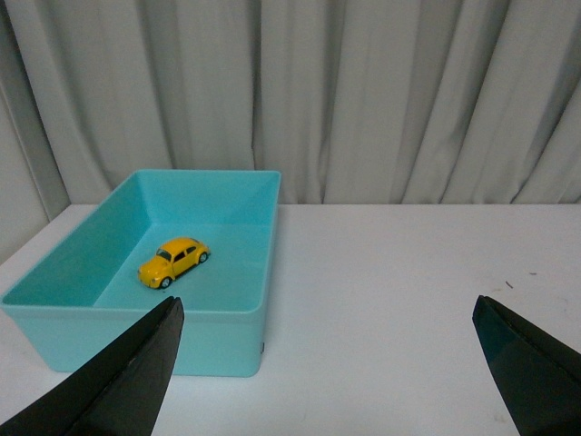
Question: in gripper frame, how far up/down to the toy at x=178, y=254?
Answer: The up/down move of the end effector in its own frame that lines it up with the toy at x=178, y=254 is 19.7 centimetres down.

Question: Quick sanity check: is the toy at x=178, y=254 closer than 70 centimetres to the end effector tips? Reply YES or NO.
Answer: YES.

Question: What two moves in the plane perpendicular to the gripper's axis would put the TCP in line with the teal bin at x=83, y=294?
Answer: Move the gripper 25.6 centimetres to the left and 22.1 centimetres down.

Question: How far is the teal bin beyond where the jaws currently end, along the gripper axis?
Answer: That'd be 25.4 centimetres.

